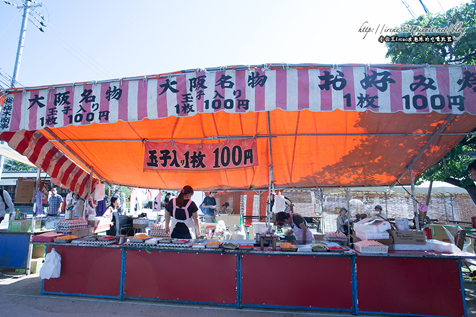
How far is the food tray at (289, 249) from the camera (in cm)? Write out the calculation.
Opposite edges: (281, 249), (296, 249)
Real span ≈ 27.0 cm
Span in pixels = 296 − 281 = 15 px
Focal length ≈ 260 px
Distance from the camera = focal length × real span / span in pixels = 260 × 27.0 / 15 = 468.0 cm
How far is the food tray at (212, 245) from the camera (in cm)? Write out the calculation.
Opposite edges: (205, 246), (221, 244)
Real span ≈ 28.0 cm
Span in pixels = √((221 − 205)² + (246 − 244)²) = 16 px
Distance from the camera = focal length × real span / span in pixels = 260 × 28.0 / 16 = 455.0 cm
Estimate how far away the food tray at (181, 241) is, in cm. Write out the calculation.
Opposite edges: (171, 240), (189, 241)
Real span ≈ 32.9 cm
Span in pixels = √((189 − 171)² + (241 − 240)²) = 18 px
Distance from the camera = focal length × real span / span in pixels = 260 × 32.9 / 18 = 475.2 cm
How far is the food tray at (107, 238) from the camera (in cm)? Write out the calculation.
Opposite edges: (97, 237), (116, 238)
Real span ≈ 39.0 cm
Span in pixels = √((116 − 97)² + (238 − 237)²) = 19 px
Distance from the camera = focal length × real span / span in pixels = 260 × 39.0 / 19 = 533.7 cm
